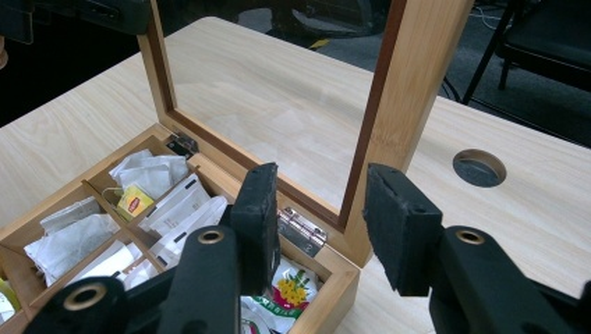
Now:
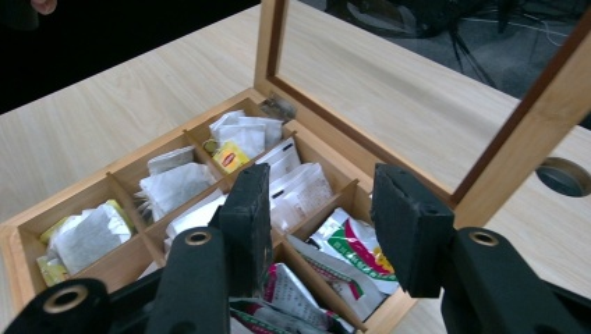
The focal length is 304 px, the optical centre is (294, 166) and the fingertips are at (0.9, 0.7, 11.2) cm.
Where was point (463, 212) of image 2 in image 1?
[350, 236]
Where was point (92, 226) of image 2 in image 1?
out of view
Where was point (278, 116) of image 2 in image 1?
[183, 151]
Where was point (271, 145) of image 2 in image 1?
[175, 183]
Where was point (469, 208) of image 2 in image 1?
[353, 232]
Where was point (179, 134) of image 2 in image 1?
[77, 185]
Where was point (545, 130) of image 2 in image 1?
[387, 155]
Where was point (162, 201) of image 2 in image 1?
[52, 265]
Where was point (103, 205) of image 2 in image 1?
out of view
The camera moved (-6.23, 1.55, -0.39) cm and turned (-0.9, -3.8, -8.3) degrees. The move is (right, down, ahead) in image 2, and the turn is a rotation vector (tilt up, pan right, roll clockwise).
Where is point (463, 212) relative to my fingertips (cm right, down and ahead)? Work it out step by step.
In image 1: (350, 236)
Lens distortion: small
Without the rotation = (350, 236) rotated by (0.9, 3.8, 8.3) degrees = (360, 241)
Shift in x = 360 - 463 = -103 px
Pixels from centre = 360 - 294 = 66 px
Depth = (focal length · move right - pixels from centre · move ahead) / shift = (304 · (-6.23) - 66 · (-0.39)) / (-103) = (-1893.92 - (-25.74)) / (-103) = -1868.18 / (-103) = 18.1 cm
Right of the camera = (x - centre x) · depth / focal length = (463 - 294) · 18.1 / 304 = 10.1 cm
Down from the camera = (y - centre y) · depth / focal length = (212 - 166) · 18.1 / 304 = 2.7 cm
From the fingertips = (right, down, depth) - fingertips = (10.1, 2.7, 18.1) - (0.9, 0.7, 11.2) = (9.2, 2.0, 6.9) cm
Is that point where the fingertips would close? no
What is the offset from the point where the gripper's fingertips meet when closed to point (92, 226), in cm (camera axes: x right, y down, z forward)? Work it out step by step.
In image 1: out of view, so can't triangulate
Depth ≈ 21.4 cm
Right of the camera ≈ -14.4 cm
Down from the camera ≈ 4.2 cm
From the fingertips = (right, down, depth) - fingertips = (-14.4, 4.2, 21.4) - (0.9, 0.7, 11.2) = (-15.3, 3.5, 10.2) cm
Is that point where the fingertips would close? no
